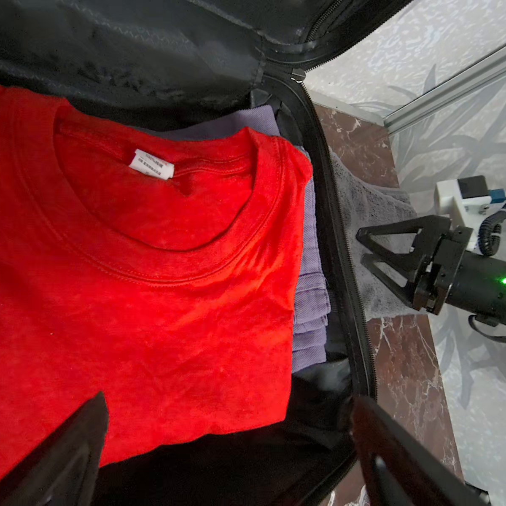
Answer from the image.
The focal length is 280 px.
If this photo were printed and then turned round through a half circle, which side would the grey towel @ (372, 204) be on, right or left?
left
Which way does the red T-shirt @ (79, 276) travel if it's shoved inward, toward the photo's middle, left or right?
right
